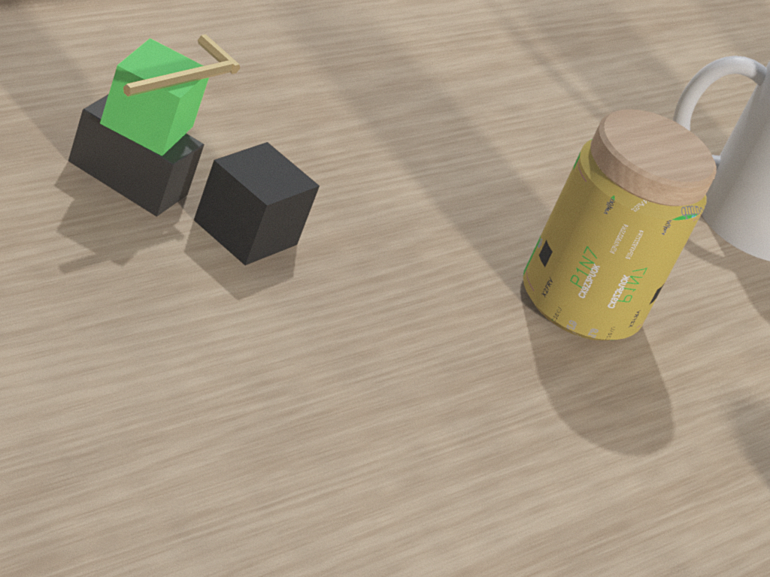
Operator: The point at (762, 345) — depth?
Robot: Seen from the camera, the point at (762, 345) lies at a depth of 105.9 cm.
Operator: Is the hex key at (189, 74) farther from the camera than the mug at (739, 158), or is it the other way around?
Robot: Comparing how far the hex key at (189, 74) and the mug at (739, 158) are from the camera, the farther is the mug.
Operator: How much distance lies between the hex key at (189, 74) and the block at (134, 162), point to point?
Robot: Going straight from the hex key at (189, 74) to the block at (134, 162) covers 5.4 cm.
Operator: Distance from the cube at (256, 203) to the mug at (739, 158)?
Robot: The segment joining the mug at (739, 158) and the cube at (256, 203) has a length of 30.9 cm.
